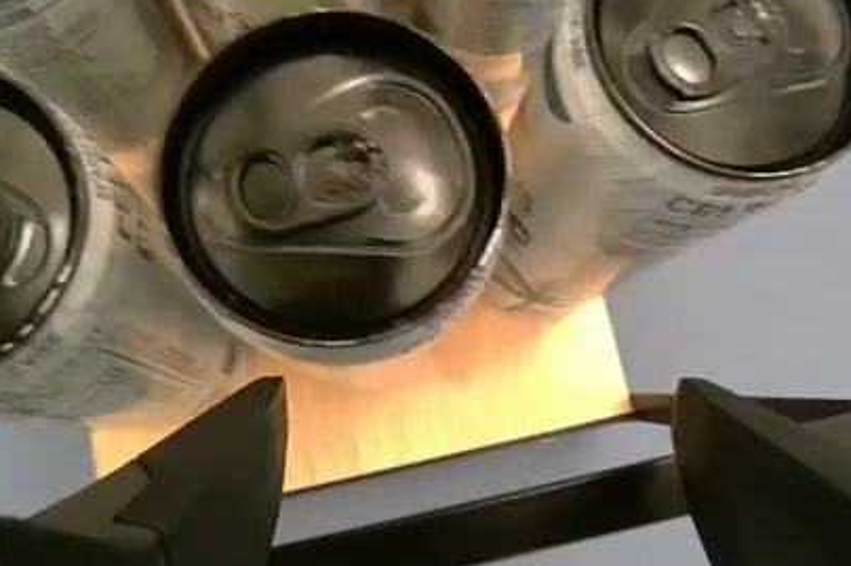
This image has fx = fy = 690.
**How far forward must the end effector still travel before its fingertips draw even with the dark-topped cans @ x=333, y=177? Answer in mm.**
9 millimeters

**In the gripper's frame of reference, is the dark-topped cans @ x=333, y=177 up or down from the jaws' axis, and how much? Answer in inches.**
Up by 1.4 inches

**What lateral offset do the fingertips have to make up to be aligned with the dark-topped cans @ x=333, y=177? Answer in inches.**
Left by 1.0 inches

